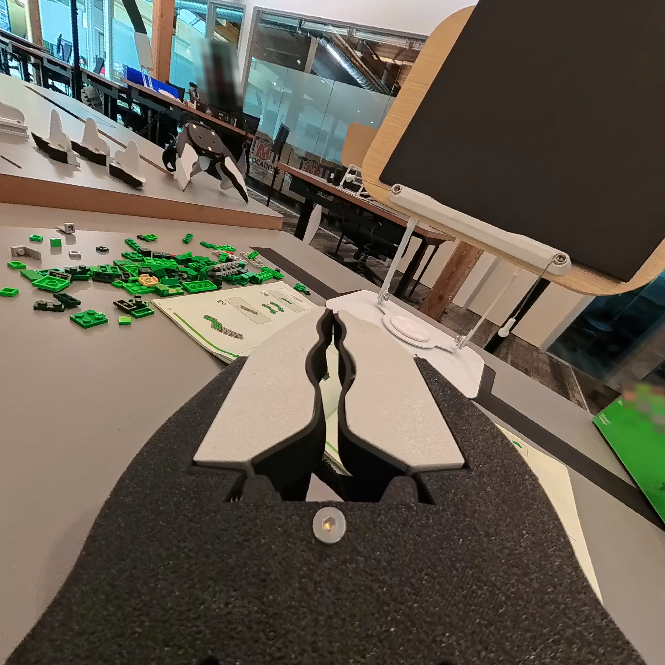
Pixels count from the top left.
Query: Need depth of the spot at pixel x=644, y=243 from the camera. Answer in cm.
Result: 25.9 cm
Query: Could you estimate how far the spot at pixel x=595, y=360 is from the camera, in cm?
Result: 312.5 cm
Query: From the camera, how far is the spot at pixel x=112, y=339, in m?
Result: 0.206 m
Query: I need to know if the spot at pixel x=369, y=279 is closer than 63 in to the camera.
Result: No
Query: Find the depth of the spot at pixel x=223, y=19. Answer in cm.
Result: 473.2 cm
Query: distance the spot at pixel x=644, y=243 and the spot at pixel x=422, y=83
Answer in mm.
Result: 305 mm
